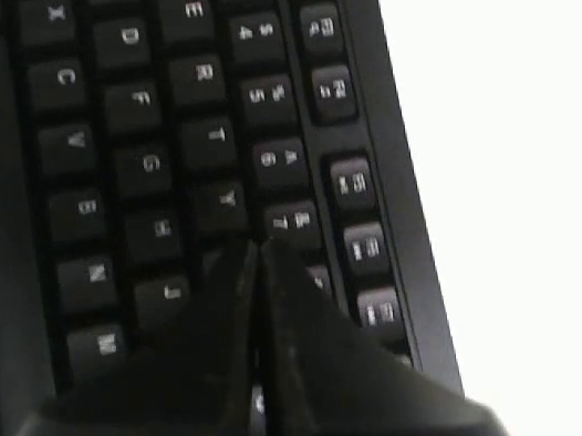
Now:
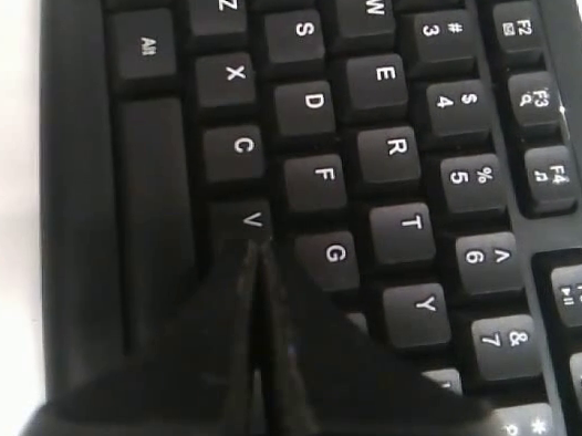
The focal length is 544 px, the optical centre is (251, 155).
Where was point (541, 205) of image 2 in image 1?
[326, 116]
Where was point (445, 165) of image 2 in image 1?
[244, 86]
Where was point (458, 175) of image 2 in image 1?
[256, 93]
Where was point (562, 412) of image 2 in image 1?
[342, 280]
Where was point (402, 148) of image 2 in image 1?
[208, 74]
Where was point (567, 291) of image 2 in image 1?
[343, 182]
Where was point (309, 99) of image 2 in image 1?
[125, 33]
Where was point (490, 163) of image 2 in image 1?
[283, 81]
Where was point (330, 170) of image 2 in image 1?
[146, 97]
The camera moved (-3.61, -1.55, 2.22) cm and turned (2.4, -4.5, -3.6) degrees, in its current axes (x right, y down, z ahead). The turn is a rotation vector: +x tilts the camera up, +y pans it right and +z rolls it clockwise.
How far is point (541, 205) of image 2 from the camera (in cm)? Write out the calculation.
In image 1: (326, 116)
Lens distortion: small
Corrected for the turn = (326, 116) rotated by (-2.4, 4.5, 3.6) degrees = (372, 145)
Shift in x = 372 − 541 = -169 px
Pixels from centre = 372 − 251 = 121 px
Depth = (focal length × move right − pixels from centre × move ahead) / shift = (544 × (-3.61) − 121 × 2.22) / (-169) = (-1963.84 − 268.62) / (-169) = -2232.46 / (-169) = 13.2 cm
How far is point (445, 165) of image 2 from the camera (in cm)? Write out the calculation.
In image 1: (244, 86)
Lens distortion: small
Corrected for the turn = (244, 86) rotated by (-2.4, 4.5, 3.6) degrees = (290, 110)
Shift in x = 290 − 445 = -155 px
Pixels from centre = 290 − 251 = 39 px
Depth = (focal length × move right − pixels from centre × move ahead) / shift = (544 × (-3.61) − 39 × 2.22) / (-155) = (-1963.84 − 86.58) / (-155) = -2050.42 / (-155) = 13.2 cm
